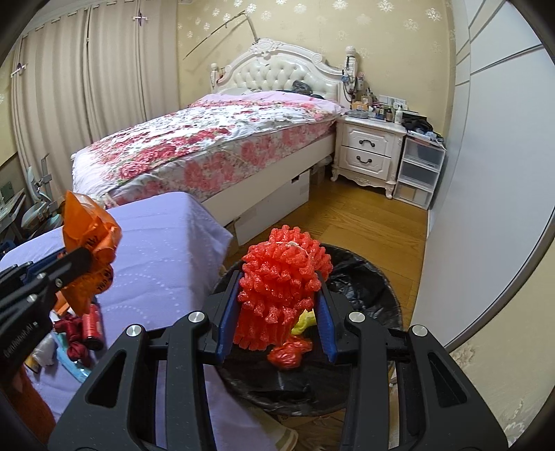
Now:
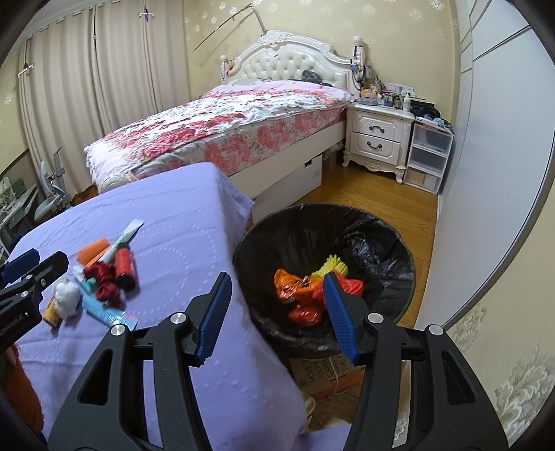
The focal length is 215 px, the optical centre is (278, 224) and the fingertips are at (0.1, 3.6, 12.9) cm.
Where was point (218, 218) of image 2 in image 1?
[185, 273]
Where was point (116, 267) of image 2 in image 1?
[83, 327]
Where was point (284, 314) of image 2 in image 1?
[262, 358]
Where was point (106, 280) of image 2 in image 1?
[75, 340]
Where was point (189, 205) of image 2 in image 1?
[156, 252]
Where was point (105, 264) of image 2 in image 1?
[74, 319]
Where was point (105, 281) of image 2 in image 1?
[74, 341]
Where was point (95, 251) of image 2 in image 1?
[65, 298]
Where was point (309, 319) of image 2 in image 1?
[286, 361]
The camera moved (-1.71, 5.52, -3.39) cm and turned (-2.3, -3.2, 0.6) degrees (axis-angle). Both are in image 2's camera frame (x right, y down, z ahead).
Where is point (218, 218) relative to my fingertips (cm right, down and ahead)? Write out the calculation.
Same point in image 1: (185, 273)
Lens distortion: too large to triangulate
Depth by eye ~ 26.5 cm
Right of the camera = (x - centre x) * depth / focal length = (218 - 278) * 26.5 / 215 = -7.4 cm
Down from the camera = (y - centre y) * depth / focal length = (218 - 224) * 26.5 / 215 = -0.7 cm
Offset = (right, down, depth) - fingertips = (-7.4, -0.7, 26.5) - (0.1, 3.6, 12.9) = (-7.5, -4.3, 13.6) cm
Between the fingers? no
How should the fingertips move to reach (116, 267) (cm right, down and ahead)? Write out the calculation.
Same point in image 1: (83, 327)
Lens distortion: too large to triangulate
Depth by eye ~ 18.0 cm
Right of the camera ~ -17.6 cm
Down from the camera ~ 4.8 cm
Offset = (right, down, depth) - fingertips = (-17.6, 4.8, 18.0) - (0.1, 3.6, 12.9) = (-17.7, 1.2, 5.1) cm
Between the fingers? no
